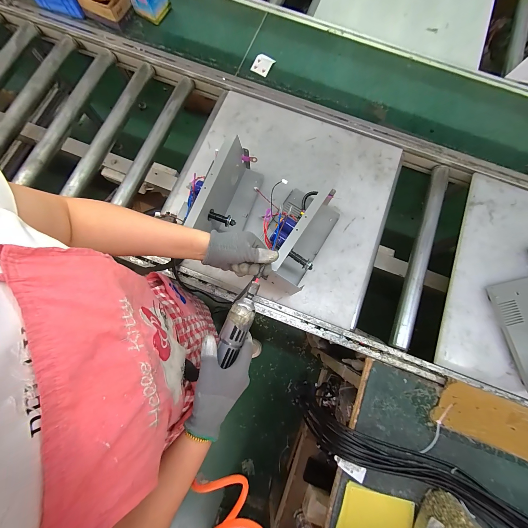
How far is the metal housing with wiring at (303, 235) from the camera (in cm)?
57.7
